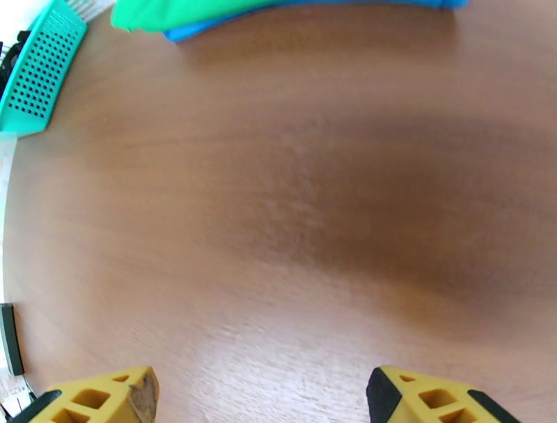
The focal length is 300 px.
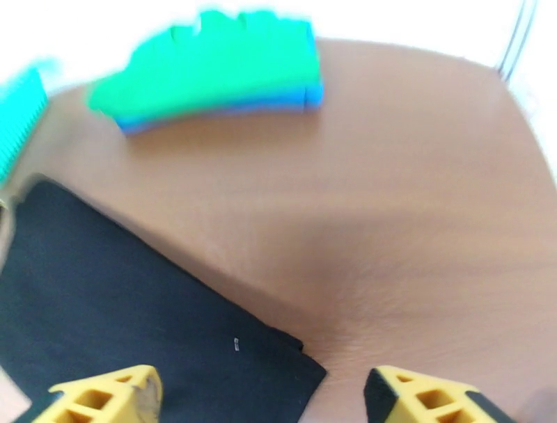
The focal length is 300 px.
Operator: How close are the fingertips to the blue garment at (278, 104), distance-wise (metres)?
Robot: approx 0.258m
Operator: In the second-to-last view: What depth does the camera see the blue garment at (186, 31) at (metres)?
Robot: I'd say 0.191m.
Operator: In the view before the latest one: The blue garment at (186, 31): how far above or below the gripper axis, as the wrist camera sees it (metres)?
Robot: Move 0.145m up.
